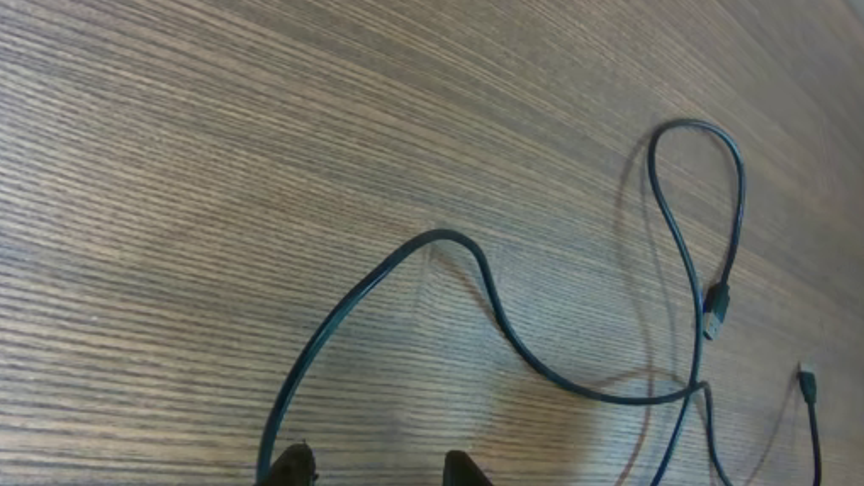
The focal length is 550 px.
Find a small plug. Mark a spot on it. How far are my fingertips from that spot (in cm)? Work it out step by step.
Where the fingertips would meet: pixel (379, 476), depth ≈ 9.5 cm
Small plug: pixel (717, 301), depth ≈ 31.3 cm
Forward = object depth − fingertip depth = 31.3 − 9.5 = 21.8 cm
Right of the fingertips ≈ 19.1 cm
Down from the fingertips ≈ -2.2 cm
Total distance = √(forward² + right² + down²) = √(21.8² + 19.1² + (-2.2)²) = 29.1 cm
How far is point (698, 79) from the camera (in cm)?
31.3
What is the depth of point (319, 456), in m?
0.185
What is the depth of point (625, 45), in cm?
27.8
